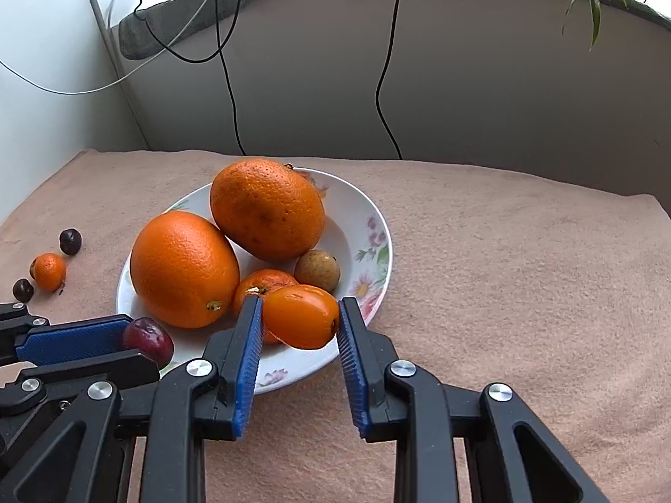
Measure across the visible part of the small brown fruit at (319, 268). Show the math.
Real size ≈ 2.5 cm
Edges: (297, 262), (339, 275)
Apparent size = √((339 − 297)² + (275 − 262)²) = 44 px
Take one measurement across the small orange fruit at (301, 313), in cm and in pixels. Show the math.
Real size ≈ 2.3 cm
Edges: (301, 284), (301, 348)
Apparent size = 348 − 284 = 64 px
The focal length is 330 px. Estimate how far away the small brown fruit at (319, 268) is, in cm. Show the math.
Depth = focal length × real size / apparent size = 330 × 2.5 / 44 = 18.8 cm
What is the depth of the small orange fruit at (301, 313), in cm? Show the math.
Depth = focal length × real size / apparent size = 330 × 2.3 / 64 = 11.9 cm
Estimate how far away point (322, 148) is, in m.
0.470
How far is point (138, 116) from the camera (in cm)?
59.1
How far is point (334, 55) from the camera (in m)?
0.371
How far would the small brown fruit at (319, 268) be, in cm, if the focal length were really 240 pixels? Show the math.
Depth = focal length × real size / apparent size = 240 × 2.5 / 44 = 13.6 cm
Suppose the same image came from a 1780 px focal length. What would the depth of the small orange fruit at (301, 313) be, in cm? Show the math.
Depth = focal length × real size / apparent size = 1780 × 2.3 / 64 = 64.0 cm
